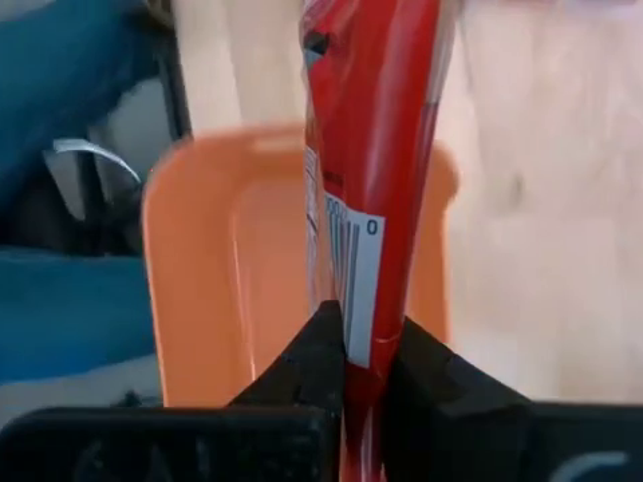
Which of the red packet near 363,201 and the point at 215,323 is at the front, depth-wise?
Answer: The red packet near 363,201.
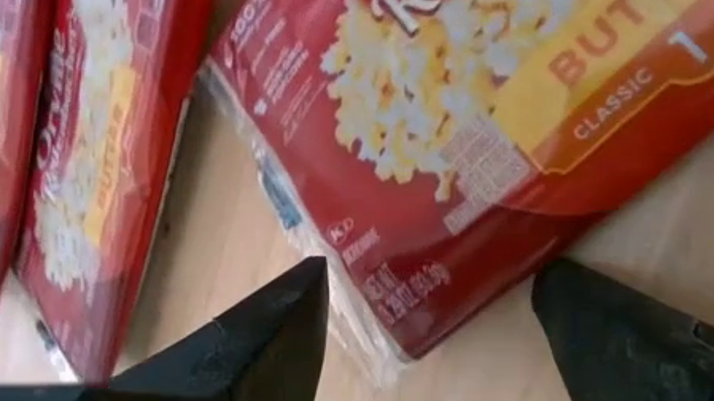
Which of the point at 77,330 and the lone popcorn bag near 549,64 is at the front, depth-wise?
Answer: The lone popcorn bag near 549,64.
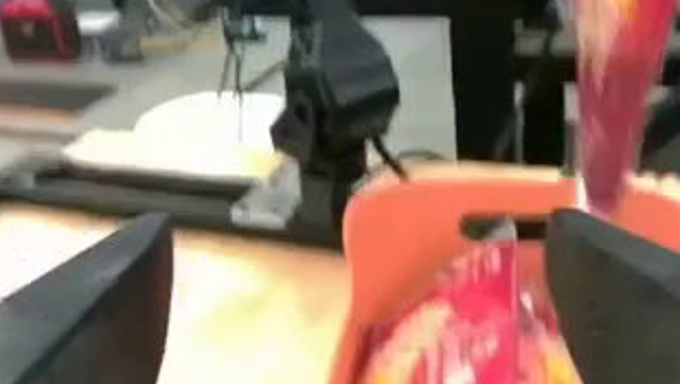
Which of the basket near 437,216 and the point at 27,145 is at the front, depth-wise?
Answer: The basket near 437,216.
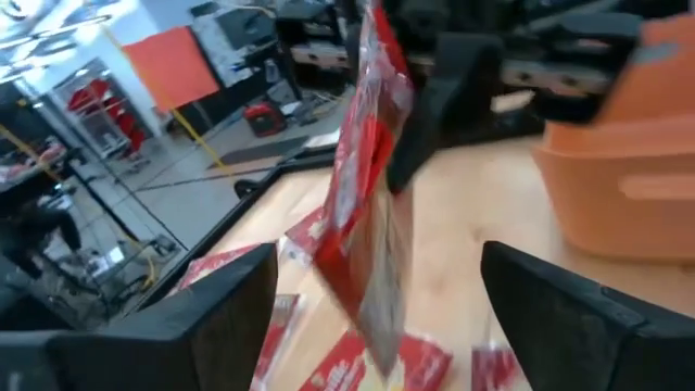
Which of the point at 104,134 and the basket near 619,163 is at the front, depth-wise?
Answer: The basket near 619,163.
